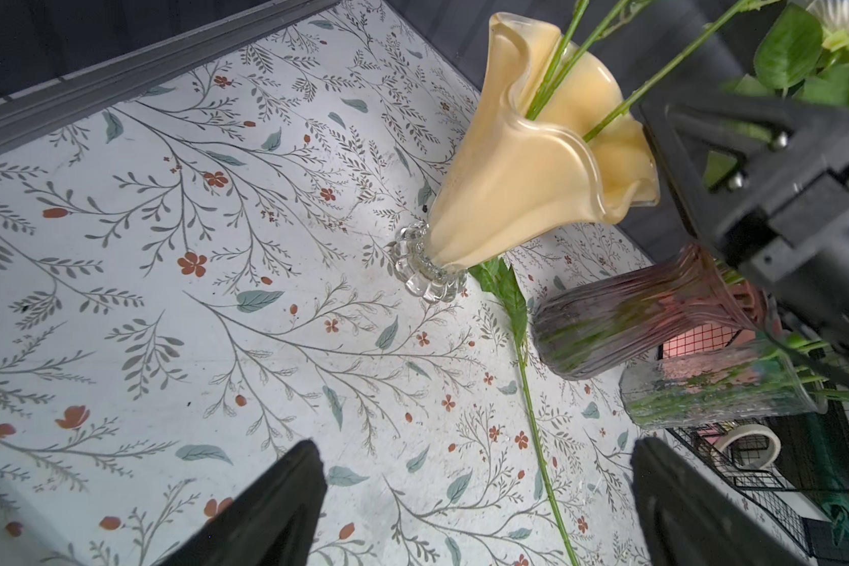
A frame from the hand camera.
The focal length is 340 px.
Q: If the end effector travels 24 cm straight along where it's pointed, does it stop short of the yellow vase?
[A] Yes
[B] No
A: [B]
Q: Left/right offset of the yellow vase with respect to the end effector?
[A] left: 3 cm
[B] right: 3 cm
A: [B]
